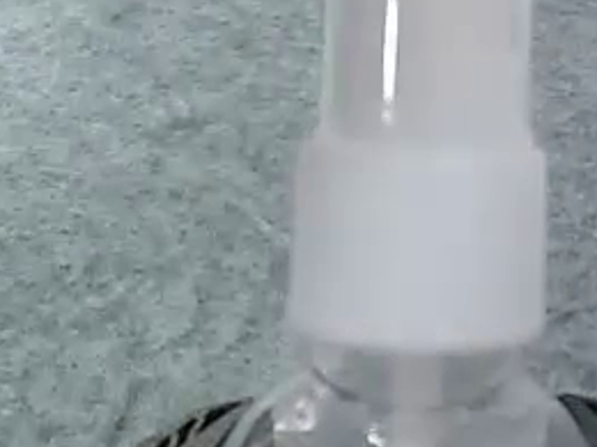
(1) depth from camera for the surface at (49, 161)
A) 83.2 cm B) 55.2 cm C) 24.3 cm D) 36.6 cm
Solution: D)
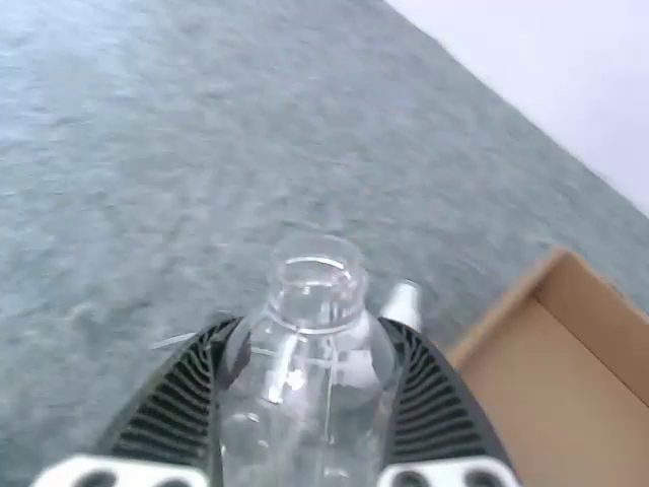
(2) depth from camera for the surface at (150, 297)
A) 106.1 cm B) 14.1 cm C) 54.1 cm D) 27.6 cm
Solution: D)
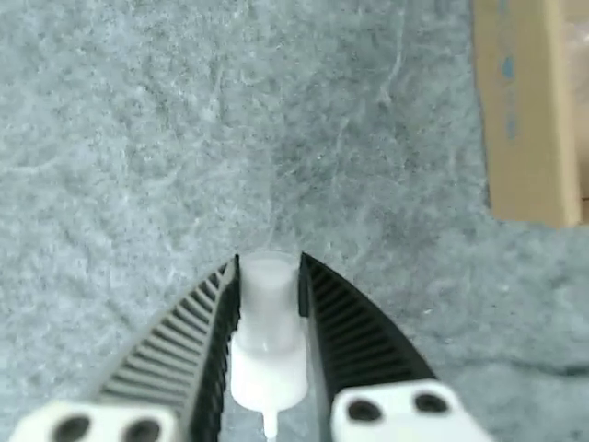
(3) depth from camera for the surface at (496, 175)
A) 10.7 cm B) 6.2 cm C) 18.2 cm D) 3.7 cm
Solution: C)
